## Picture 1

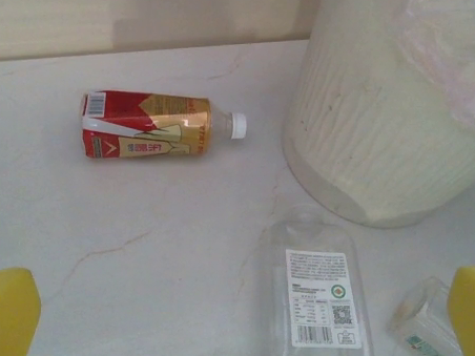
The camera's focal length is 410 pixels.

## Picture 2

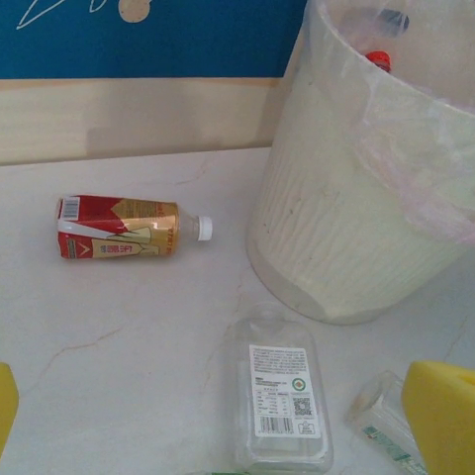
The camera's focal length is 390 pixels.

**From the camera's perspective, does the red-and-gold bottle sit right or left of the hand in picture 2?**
left

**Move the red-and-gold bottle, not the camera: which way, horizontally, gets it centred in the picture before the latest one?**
right

